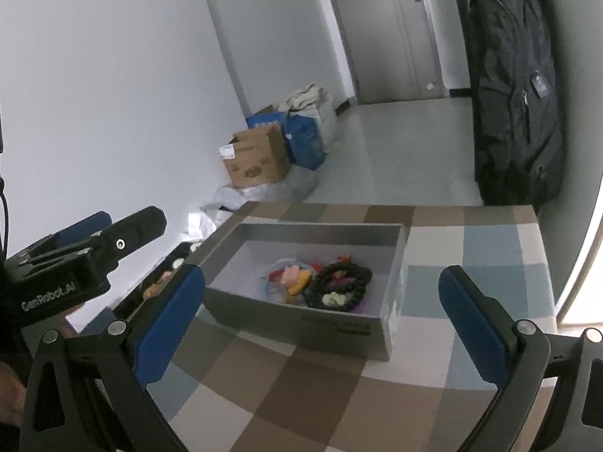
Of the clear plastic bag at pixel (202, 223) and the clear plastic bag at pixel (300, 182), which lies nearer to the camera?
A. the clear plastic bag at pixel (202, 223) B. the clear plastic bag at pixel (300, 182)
A
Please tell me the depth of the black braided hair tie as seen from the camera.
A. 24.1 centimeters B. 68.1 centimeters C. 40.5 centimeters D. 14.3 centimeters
A
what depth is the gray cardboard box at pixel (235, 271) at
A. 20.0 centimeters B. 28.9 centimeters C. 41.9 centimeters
B
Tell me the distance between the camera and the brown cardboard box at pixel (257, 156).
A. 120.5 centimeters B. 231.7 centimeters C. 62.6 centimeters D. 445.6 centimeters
A
